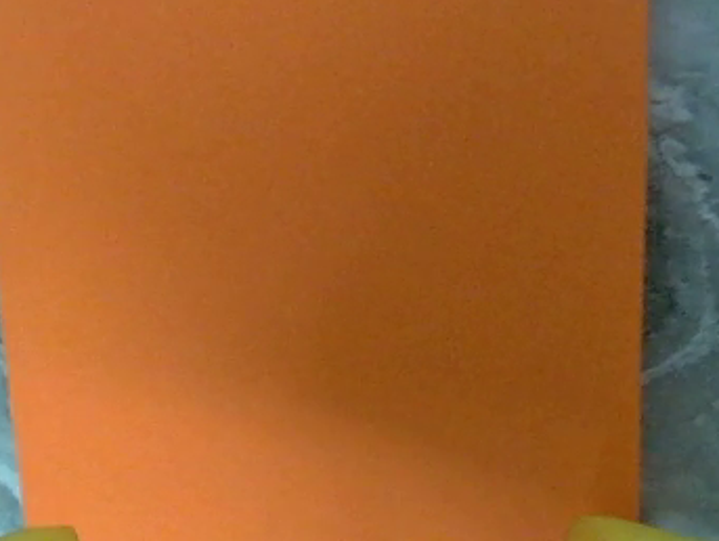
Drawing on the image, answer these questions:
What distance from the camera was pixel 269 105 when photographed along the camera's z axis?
0.347 ft

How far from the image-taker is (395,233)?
0.103 metres

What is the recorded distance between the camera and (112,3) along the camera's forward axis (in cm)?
11.2

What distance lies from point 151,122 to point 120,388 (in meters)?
0.040

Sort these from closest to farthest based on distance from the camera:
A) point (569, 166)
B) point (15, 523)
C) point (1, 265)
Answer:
point (569, 166), point (1, 265), point (15, 523)

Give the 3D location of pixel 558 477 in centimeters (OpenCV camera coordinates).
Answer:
(2.5, 2.6, 10.4)

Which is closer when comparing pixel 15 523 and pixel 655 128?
pixel 655 128

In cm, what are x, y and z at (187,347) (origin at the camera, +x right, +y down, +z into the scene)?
(-2.5, 1.1, 11.7)

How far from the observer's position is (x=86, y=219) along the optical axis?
119 mm

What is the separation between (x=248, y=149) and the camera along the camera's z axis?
108 mm

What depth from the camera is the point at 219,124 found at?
4.29 inches

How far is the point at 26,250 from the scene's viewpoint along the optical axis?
0.406 ft

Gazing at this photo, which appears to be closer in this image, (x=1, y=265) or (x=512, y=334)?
(x=512, y=334)

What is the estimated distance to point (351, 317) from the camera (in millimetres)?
107

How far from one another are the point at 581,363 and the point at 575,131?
2.8cm

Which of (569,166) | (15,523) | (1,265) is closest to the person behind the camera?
(569,166)

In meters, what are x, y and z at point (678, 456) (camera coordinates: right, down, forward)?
(0.040, 0.023, 0.105)

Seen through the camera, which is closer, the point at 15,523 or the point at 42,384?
the point at 42,384

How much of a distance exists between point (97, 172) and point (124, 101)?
0.037 ft

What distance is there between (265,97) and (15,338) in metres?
0.058

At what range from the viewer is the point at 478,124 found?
0.098 m

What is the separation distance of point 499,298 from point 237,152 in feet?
0.129
